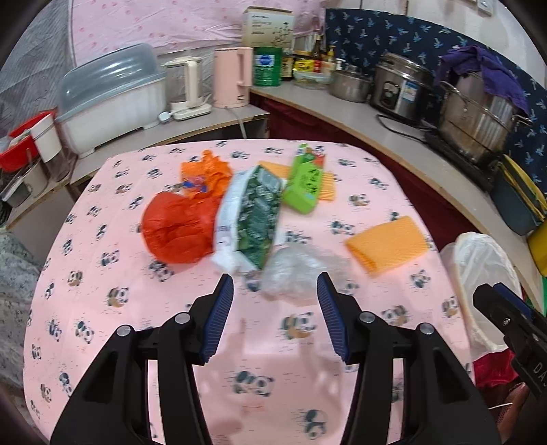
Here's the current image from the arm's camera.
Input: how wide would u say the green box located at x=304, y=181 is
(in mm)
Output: 54
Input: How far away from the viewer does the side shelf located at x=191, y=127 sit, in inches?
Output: 22.6
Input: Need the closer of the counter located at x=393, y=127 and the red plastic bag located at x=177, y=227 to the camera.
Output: red plastic bag
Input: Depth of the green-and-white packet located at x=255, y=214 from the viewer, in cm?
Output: 23.4
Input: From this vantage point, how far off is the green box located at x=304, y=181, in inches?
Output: 11.8
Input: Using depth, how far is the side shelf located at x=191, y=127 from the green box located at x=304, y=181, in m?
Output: 0.474
